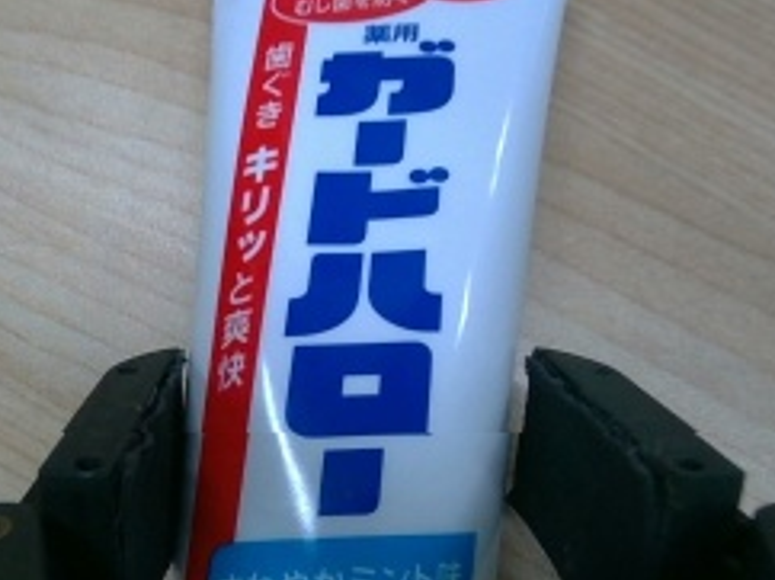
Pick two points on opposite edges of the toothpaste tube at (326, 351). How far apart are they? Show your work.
True size ≈ 3.9 cm
Opposite edges: (194, 342), (513, 366)
Size in the image = √((513 − 194)² + (366 − 342)²) = 320 px
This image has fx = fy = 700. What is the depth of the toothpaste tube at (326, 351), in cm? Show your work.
Depth = focal length × true size / size in the image = 700 × 3.9 / 320 = 8.5 cm
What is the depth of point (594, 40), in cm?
12.3
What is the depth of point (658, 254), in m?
0.117
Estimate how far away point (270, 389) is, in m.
0.092
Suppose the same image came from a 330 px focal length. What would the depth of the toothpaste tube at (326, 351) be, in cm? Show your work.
Depth = focal length × true size / size in the image = 330 × 3.9 / 320 = 4.0 cm
